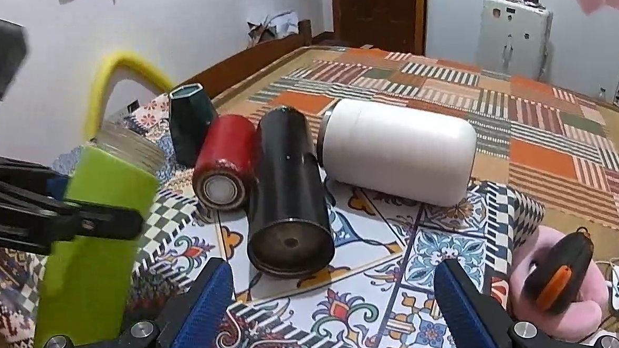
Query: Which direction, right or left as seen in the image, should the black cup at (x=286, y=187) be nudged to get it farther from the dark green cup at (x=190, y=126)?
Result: right
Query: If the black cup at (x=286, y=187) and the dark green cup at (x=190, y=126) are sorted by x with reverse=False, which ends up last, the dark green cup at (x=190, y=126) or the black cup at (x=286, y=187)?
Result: the black cup
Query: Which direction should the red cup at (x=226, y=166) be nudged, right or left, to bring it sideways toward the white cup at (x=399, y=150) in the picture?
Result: right
